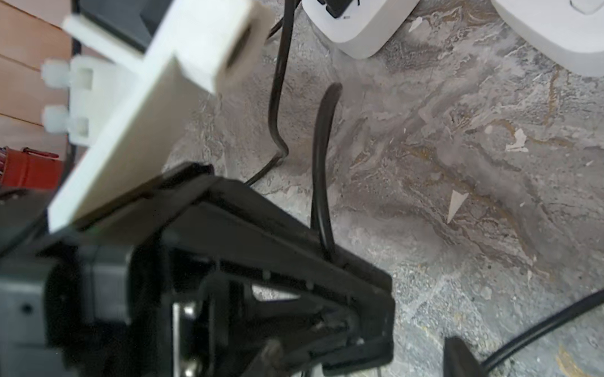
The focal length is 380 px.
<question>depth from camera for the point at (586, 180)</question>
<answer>0.172 meters</answer>
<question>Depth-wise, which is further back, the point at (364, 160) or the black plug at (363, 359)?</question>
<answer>the point at (364, 160)</answer>
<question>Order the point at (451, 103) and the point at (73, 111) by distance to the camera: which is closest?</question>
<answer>the point at (73, 111)</answer>
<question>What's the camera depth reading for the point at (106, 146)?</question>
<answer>0.126 meters</answer>
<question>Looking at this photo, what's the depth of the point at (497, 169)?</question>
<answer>0.206 meters</answer>
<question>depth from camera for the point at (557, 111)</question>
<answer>0.187 meters</answer>
